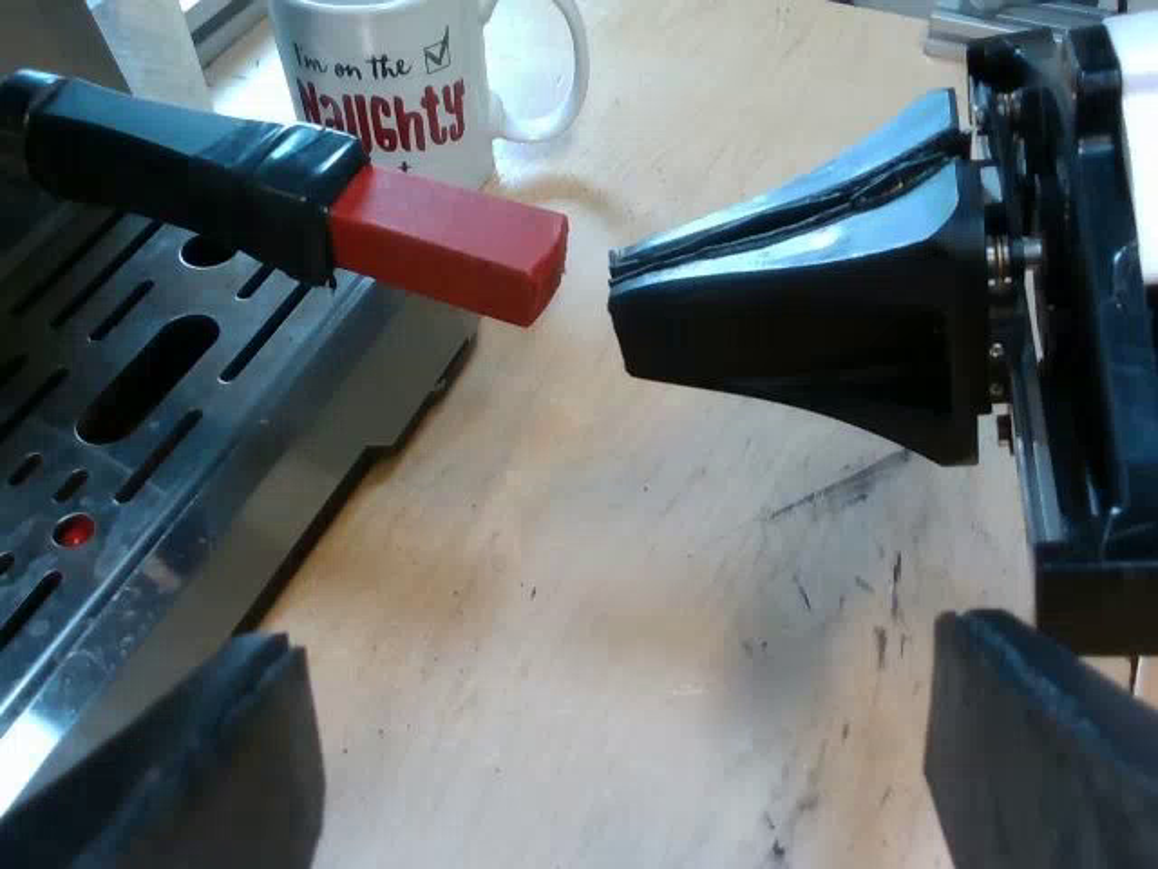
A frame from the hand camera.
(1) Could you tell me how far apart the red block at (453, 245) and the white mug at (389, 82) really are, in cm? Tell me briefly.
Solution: roughly 22.8 centimetres
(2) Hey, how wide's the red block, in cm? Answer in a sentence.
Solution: I'd say 2.3 centimetres.
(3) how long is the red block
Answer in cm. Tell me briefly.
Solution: Around 4.8 centimetres, longest side.
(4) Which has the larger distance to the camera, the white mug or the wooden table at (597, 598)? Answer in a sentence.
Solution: I'd go with the white mug.
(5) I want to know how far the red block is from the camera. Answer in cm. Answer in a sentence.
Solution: It's roughly 21.9 centimetres from the lens.
